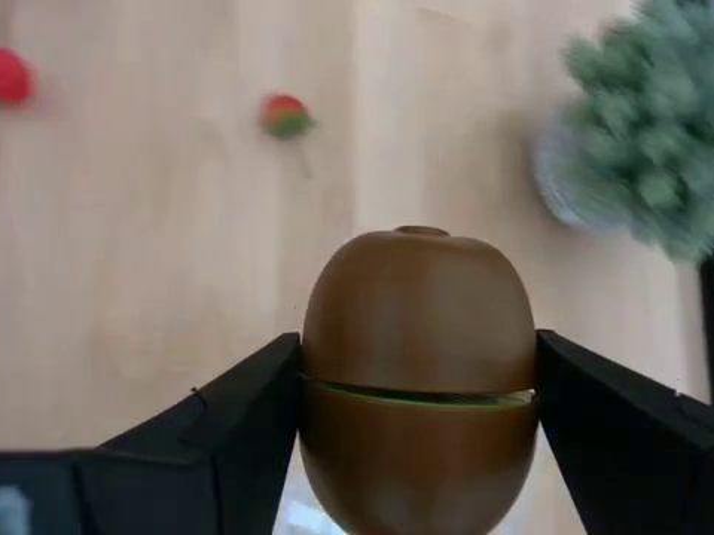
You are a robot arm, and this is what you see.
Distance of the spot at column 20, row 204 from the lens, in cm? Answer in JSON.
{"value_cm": 24.2}
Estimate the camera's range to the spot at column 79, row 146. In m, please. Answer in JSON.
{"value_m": 0.254}
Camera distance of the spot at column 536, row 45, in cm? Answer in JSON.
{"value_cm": 36.6}
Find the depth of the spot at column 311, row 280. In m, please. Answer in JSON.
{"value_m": 0.284}
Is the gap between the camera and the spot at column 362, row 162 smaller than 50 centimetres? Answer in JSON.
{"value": true}
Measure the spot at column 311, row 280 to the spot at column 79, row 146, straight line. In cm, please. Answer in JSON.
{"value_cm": 14.1}
